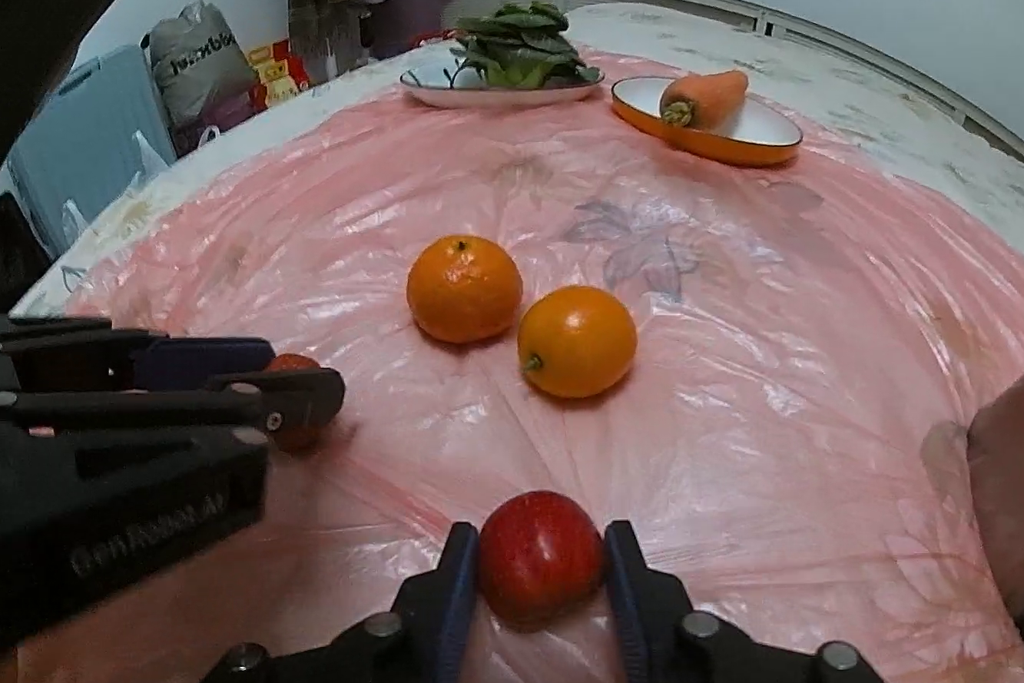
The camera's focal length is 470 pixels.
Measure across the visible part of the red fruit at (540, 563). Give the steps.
Physical span: about 2.9 cm
Opposite edges: (505, 503), (568, 610)
Apparent span = sqrt((568 - 505)^2 + (610 - 503)^2) = 124 px
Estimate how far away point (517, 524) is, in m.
0.104
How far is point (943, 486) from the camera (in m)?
0.142
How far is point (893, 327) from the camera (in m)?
0.193
